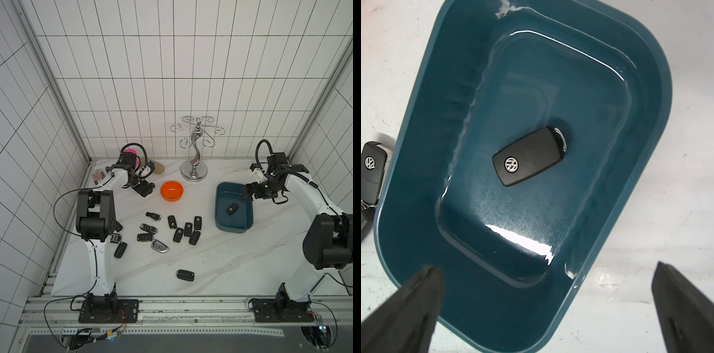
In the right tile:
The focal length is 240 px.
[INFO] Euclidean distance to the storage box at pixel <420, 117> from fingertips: 0.156m
